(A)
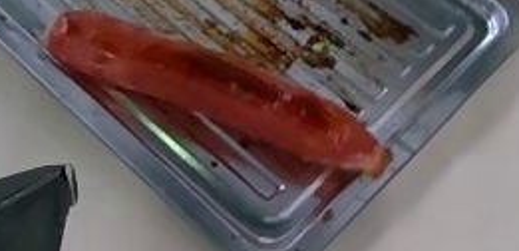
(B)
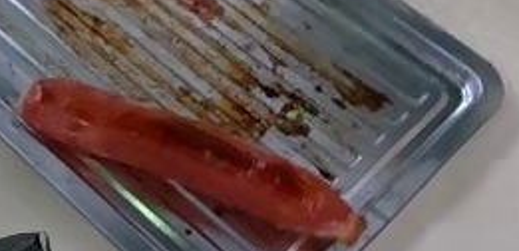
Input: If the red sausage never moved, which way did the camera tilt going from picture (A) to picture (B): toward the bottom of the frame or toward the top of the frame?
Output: toward the top of the frame
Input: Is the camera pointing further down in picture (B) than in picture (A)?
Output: no
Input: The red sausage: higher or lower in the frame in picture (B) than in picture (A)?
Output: lower
